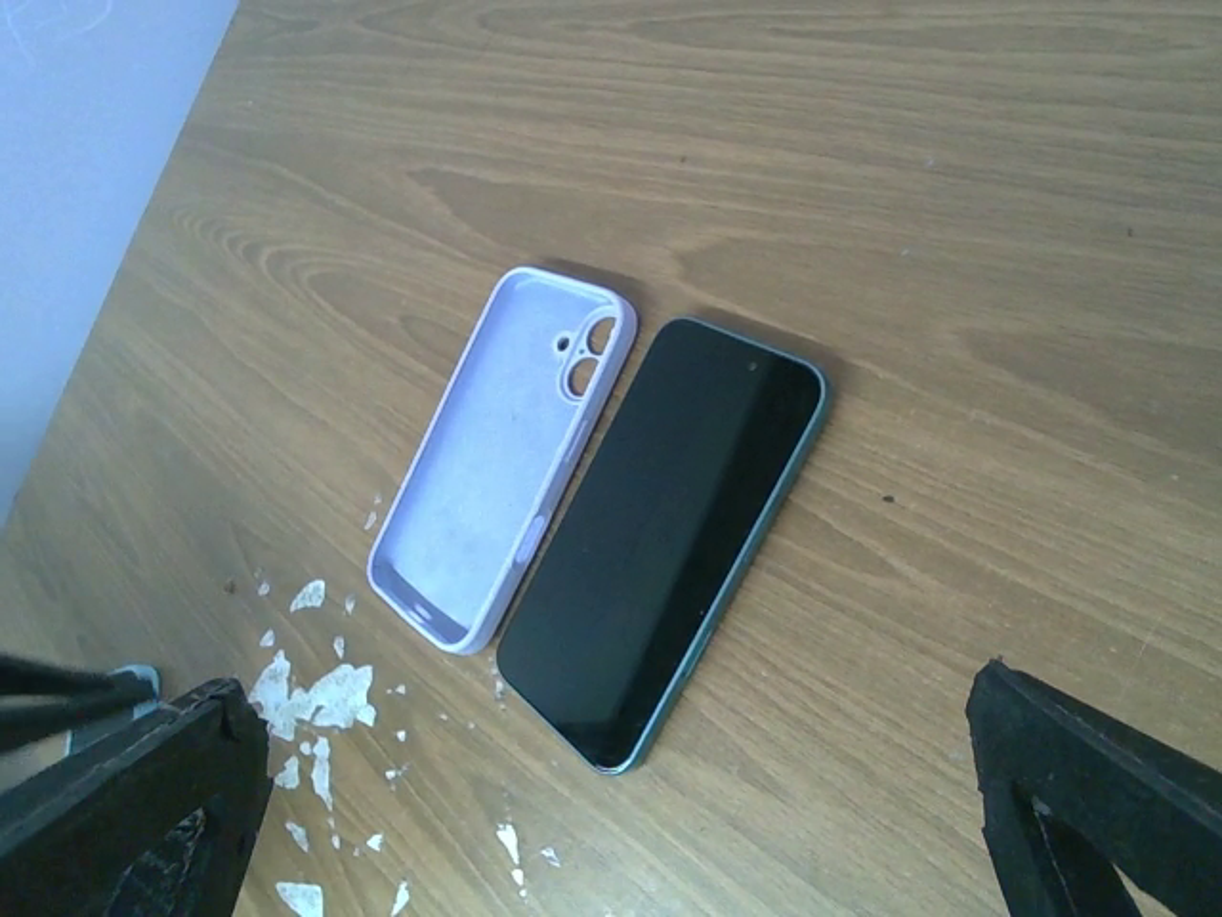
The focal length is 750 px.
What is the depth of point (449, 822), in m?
0.277
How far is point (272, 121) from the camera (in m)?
0.510
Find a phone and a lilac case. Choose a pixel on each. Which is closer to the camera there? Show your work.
Phone: pixel (715, 428), depth ≈ 24.5 cm
Lilac case: pixel (468, 516), depth ≈ 30.4 cm
Compare the depths: 24.5 < 30.4
Closer to the camera: phone
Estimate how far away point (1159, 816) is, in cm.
6.3
